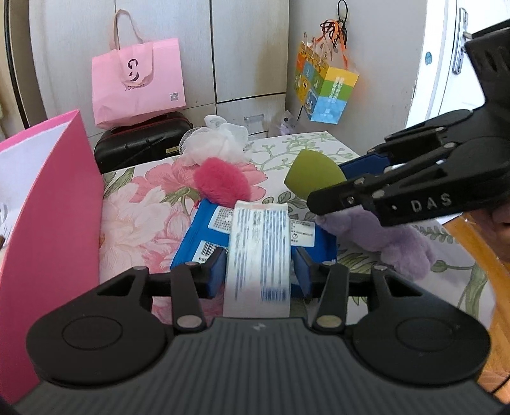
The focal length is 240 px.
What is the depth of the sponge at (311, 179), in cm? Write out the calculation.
True span ≈ 3.9 cm
Endpoints: (300, 197), (328, 157)
Span in the image = √((328 - 300)² + (197 - 157)²) = 49 px
Depth = focal length × true span / span in the image = 240 × 3.9 / 49 = 19.1 cm
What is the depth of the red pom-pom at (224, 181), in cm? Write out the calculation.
True span ≈ 4.3 cm
Endpoints: (207, 199), (238, 168)
Span in the image = √((238 - 207)² + (199 - 168)²) = 44 px
Depth = focal length × true span / span in the image = 240 × 4.3 / 44 = 23.5 cm
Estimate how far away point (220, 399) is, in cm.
3.4
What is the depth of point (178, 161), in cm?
30.9
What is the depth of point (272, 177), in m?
0.287
